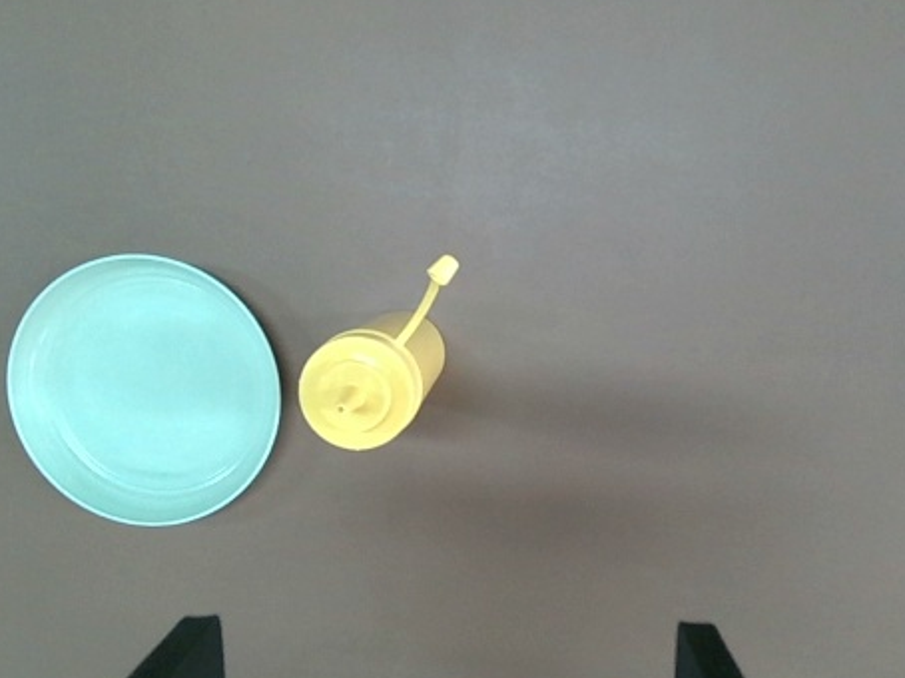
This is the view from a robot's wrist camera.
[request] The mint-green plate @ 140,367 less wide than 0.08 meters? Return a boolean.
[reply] false
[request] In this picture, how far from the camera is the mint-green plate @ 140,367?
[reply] roughly 566 millimeters
